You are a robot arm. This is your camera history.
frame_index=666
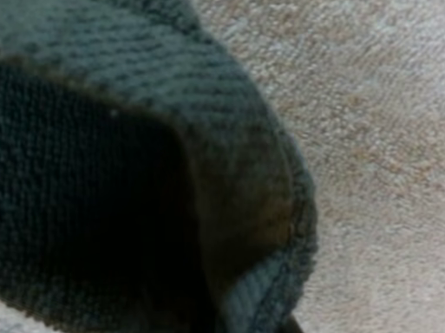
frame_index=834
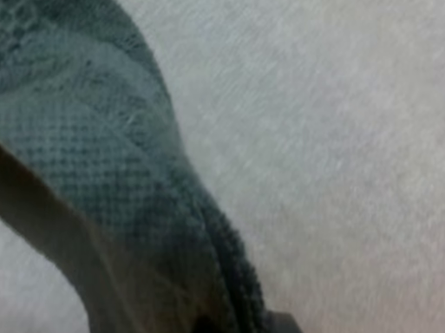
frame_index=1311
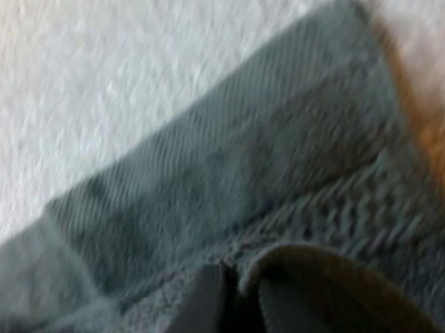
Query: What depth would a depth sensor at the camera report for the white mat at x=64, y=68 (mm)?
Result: It's about 242 mm away.
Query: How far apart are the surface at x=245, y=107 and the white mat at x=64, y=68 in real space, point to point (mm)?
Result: Estimated: 126 mm.
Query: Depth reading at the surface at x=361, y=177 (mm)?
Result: Looks like 127 mm.
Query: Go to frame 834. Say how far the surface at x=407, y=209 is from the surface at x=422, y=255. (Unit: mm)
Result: It's about 40 mm.
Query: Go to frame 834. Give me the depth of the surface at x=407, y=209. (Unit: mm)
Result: Depth: 457 mm.
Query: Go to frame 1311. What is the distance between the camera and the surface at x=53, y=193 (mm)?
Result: Roughly 251 mm from the viewpoint.
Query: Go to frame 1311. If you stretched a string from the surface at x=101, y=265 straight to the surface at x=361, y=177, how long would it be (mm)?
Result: It comes to 95 mm.
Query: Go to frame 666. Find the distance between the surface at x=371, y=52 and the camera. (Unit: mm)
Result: Somewhere near 180 mm.
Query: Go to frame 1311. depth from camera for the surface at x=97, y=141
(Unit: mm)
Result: Approximately 233 mm.
